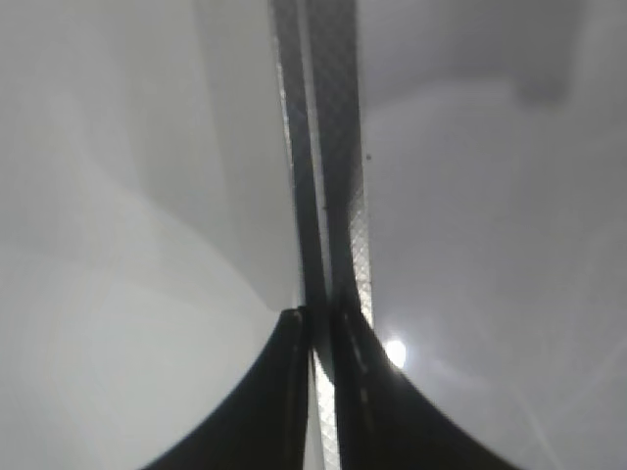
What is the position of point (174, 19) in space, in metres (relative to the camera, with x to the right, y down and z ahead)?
(-0.028, -0.041, 0.099)

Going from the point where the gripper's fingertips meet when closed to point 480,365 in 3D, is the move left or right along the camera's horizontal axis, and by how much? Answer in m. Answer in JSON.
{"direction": "right", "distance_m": 0.044}

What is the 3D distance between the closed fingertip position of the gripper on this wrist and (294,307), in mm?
16

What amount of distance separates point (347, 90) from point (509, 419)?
109 millimetres

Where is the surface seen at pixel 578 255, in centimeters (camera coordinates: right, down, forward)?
(6.8, 0.9, 12.4)

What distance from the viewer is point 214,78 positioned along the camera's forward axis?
0.104m

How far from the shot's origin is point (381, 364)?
9.0 centimetres

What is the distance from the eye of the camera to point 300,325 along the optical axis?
10.5cm

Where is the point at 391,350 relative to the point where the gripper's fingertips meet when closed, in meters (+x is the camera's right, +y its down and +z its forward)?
(0.019, 0.001, 0.012)

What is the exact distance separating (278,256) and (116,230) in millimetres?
40

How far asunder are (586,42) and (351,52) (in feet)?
0.169

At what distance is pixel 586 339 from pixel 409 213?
0.066m

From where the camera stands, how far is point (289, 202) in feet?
0.375

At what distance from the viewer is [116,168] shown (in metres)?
0.111

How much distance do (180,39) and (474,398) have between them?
12.3cm

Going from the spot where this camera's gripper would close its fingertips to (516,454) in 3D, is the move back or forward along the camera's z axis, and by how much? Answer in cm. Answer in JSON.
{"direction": "forward", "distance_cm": 3.2}

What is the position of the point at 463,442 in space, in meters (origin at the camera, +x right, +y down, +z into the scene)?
(0.021, 0.031, 0.068)

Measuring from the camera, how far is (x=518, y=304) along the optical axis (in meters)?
0.129

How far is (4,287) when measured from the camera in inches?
4.76

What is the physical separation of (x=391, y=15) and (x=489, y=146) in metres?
0.037

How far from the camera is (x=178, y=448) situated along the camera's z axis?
2.58 inches

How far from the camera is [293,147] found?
0.109 m
